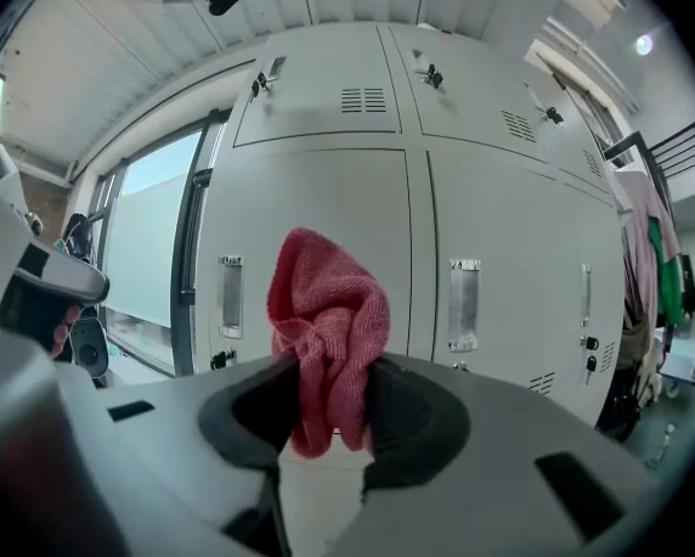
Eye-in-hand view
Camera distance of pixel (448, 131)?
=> 20.4 centimetres
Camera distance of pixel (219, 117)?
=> 100.1 centimetres
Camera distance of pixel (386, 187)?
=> 20.5 centimetres
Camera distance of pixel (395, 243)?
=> 20.3 centimetres
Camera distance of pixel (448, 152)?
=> 20.3 centimetres
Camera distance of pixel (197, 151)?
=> 94.9 centimetres
